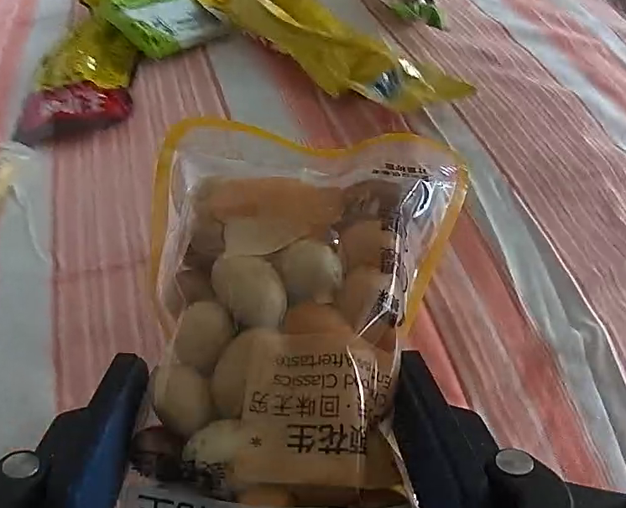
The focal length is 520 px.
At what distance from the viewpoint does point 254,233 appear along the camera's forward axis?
11.7cm

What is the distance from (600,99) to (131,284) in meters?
0.278

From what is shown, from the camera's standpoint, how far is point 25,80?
255mm

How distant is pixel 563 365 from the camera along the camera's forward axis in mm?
168

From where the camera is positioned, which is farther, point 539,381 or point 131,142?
point 131,142

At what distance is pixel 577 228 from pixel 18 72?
0.314 m

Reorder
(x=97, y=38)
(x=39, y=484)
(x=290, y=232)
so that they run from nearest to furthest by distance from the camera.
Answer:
(x=39, y=484), (x=290, y=232), (x=97, y=38)

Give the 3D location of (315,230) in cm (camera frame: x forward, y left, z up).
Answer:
(11.7, -0.1, 0.5)

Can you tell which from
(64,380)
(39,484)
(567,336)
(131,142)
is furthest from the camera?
(131,142)

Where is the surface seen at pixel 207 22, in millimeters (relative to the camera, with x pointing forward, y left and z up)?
(271, 59, 133)

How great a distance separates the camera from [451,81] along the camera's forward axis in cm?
24.1

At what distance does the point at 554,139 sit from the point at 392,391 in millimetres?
198

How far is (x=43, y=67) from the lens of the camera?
0.249m

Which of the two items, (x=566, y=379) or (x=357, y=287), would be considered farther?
(x=566, y=379)

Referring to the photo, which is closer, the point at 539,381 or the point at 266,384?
the point at 266,384

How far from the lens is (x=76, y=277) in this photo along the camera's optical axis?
0.588 ft

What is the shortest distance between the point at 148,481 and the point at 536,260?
6.57 inches

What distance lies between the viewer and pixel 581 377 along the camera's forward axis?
165 mm

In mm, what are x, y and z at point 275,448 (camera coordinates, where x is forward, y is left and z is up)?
(91, 6, -36)

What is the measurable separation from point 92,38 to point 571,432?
29.7cm

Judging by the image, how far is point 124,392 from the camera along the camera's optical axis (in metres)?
0.093

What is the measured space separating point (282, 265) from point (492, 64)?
23.4cm

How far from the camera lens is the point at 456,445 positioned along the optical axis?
80 millimetres
